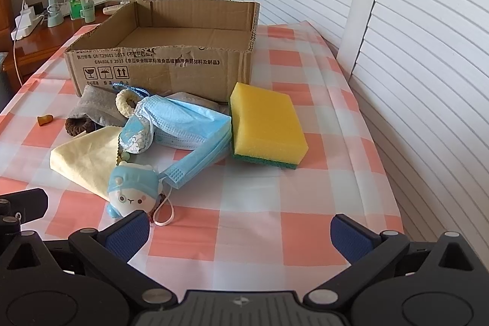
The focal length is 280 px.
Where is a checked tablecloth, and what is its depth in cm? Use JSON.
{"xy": [288, 193], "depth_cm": 26.6}
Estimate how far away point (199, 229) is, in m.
0.231
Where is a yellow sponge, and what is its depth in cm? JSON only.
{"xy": [266, 128], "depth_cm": 26.9}
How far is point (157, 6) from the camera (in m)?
0.482
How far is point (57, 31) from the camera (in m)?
0.659
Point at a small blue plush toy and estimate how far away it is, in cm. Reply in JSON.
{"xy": [133, 193], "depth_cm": 21.1}
